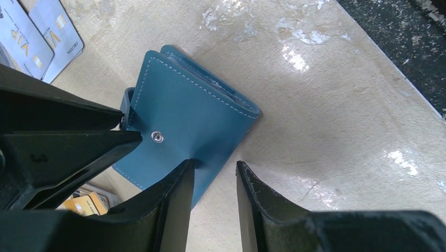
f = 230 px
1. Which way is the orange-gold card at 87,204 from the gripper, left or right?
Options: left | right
left
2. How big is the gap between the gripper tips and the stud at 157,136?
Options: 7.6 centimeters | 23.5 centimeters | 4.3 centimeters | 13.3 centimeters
4.3 centimeters
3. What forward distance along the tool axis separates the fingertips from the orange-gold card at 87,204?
1.2 centimeters
